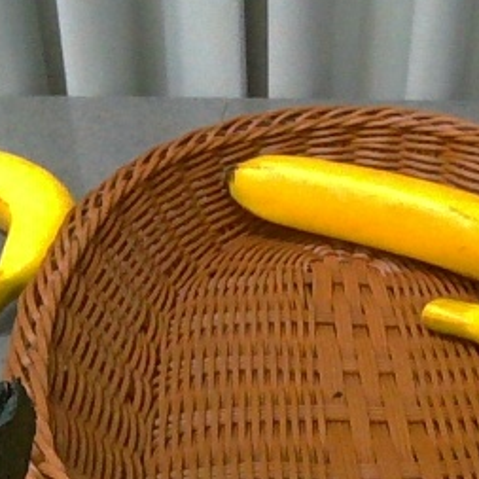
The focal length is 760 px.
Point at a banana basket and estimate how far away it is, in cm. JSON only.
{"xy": [271, 461], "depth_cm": 28.3}
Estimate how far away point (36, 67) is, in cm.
67.3
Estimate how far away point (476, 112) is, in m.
0.634
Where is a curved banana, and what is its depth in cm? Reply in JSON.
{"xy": [447, 226], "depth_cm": 36.2}
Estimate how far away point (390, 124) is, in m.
0.423
